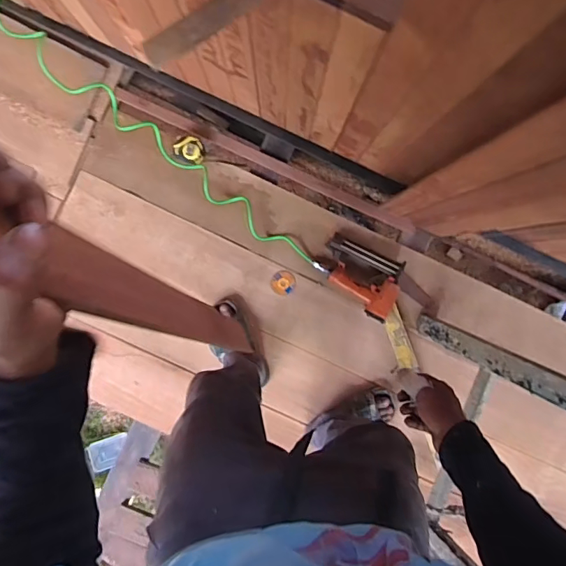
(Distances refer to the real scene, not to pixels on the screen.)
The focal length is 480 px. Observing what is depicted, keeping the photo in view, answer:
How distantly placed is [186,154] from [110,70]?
30.8 cm

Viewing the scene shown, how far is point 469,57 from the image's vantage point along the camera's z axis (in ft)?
1.860

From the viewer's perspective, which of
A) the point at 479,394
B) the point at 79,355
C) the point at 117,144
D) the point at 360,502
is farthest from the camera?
the point at 117,144

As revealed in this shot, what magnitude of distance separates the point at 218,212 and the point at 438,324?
0.664 meters

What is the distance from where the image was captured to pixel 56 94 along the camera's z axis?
4.160ft

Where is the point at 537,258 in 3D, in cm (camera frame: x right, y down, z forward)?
(70.2, -6.6, 131.8)

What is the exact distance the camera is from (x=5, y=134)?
4.244ft

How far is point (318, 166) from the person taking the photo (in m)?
1.395

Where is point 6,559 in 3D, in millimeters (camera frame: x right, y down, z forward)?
(-175, 175, 303)

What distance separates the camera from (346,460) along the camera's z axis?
0.796 metres

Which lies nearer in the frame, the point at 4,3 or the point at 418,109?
the point at 418,109

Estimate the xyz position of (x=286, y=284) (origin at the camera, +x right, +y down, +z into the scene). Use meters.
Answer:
(0.011, 0.003, 1.345)

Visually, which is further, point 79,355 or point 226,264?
point 226,264

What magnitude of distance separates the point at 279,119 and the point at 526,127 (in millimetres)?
699

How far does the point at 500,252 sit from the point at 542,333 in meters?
0.259

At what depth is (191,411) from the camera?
82.2cm

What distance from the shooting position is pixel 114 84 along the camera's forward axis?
130.8cm

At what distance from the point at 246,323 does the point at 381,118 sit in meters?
0.698

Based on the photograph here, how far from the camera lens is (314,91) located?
2.909 ft

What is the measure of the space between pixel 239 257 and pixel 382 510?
2.583 ft

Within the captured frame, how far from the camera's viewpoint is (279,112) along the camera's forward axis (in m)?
1.098

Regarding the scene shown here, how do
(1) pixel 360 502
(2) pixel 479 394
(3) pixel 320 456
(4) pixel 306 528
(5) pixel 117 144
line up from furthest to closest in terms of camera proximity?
(5) pixel 117 144
(2) pixel 479 394
(3) pixel 320 456
(1) pixel 360 502
(4) pixel 306 528
